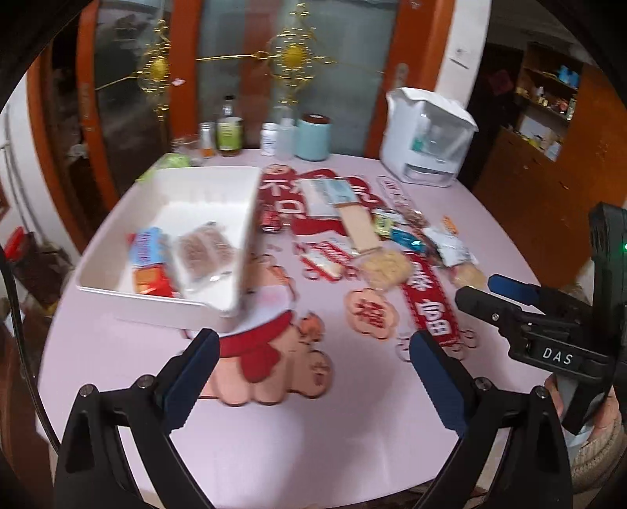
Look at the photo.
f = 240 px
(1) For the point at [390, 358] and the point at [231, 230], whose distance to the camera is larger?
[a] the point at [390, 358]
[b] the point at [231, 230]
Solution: b
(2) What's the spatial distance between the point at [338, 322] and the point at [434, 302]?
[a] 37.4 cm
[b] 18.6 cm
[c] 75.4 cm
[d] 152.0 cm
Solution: b
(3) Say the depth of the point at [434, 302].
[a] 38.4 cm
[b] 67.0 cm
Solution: a
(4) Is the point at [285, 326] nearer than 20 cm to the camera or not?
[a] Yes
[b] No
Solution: b
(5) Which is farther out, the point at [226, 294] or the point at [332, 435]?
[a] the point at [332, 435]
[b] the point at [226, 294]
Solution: b
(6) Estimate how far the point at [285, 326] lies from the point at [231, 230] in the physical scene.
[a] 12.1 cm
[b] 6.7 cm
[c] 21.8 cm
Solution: c
